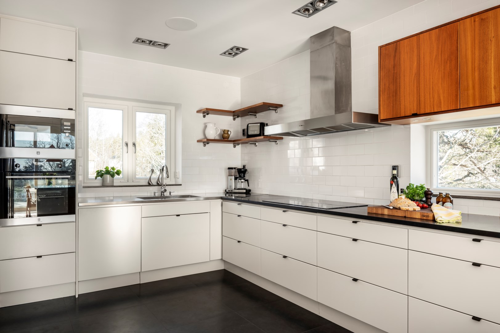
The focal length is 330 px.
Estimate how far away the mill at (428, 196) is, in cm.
240.4
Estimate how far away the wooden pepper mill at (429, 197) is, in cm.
240.4
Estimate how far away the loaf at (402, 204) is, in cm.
243.6
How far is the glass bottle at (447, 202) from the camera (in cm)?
234.1
